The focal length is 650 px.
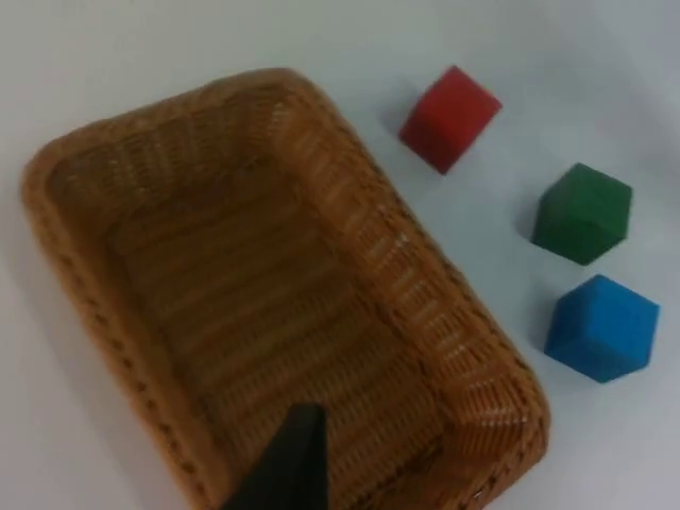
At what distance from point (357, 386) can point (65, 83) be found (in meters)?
0.29

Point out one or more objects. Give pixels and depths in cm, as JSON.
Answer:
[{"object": "red cube", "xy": [448, 118], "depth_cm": 48.0}, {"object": "basket", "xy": [64, 213], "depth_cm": 36.3}]

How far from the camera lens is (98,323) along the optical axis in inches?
13.27

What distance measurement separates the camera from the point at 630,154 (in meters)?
0.58

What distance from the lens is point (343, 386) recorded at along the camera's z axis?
40.9 cm

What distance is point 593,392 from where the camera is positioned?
0.47 metres

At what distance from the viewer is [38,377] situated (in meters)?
0.37

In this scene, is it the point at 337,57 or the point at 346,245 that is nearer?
the point at 346,245

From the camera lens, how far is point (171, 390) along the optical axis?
363mm

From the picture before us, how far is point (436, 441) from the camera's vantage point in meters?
0.41

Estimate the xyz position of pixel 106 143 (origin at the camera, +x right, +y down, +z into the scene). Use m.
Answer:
(-0.138, -0.072, 0.382)

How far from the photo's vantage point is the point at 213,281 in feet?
1.36

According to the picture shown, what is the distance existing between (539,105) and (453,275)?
0.25 metres

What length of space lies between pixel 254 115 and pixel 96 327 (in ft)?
0.58

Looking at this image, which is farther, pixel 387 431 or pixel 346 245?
pixel 346 245

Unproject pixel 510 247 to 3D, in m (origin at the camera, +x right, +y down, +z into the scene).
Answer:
(0.128, -0.015, 0.502)

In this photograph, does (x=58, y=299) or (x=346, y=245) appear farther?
(x=346, y=245)

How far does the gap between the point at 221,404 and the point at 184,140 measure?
165 mm
